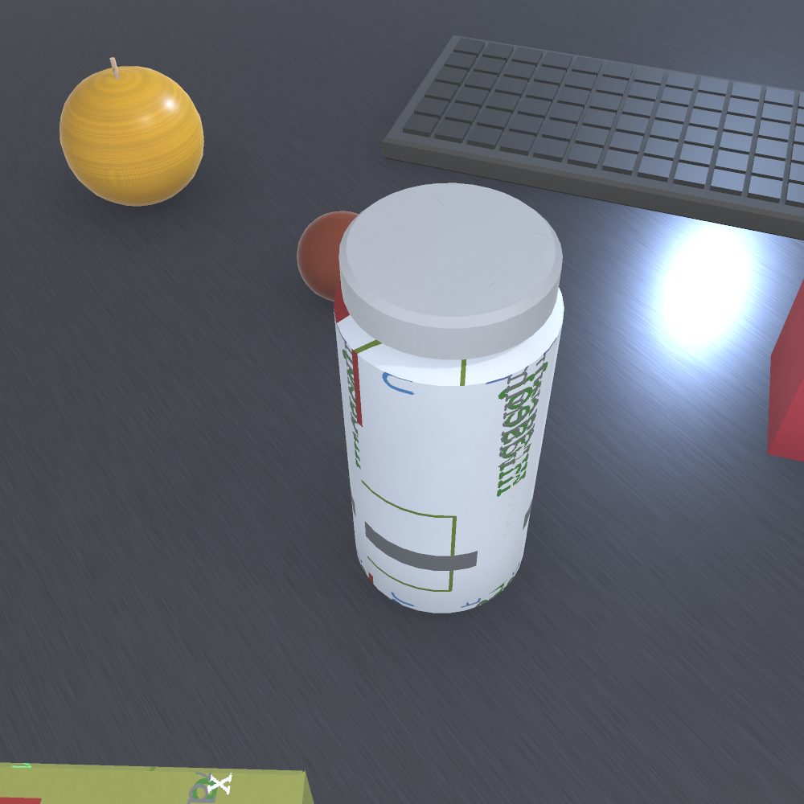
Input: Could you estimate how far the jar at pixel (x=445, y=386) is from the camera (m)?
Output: 0.230
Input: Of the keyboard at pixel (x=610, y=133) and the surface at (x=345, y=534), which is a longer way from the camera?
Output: keyboard at pixel (x=610, y=133)
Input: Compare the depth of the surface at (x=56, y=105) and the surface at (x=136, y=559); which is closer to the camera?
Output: surface at (x=136, y=559)
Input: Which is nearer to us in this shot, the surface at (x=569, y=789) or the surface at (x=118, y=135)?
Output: surface at (x=569, y=789)
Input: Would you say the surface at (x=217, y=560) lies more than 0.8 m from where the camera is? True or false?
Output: False.
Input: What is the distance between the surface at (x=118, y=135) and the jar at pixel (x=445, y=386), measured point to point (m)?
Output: 0.288
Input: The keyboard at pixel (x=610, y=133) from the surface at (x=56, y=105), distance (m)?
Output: 0.339
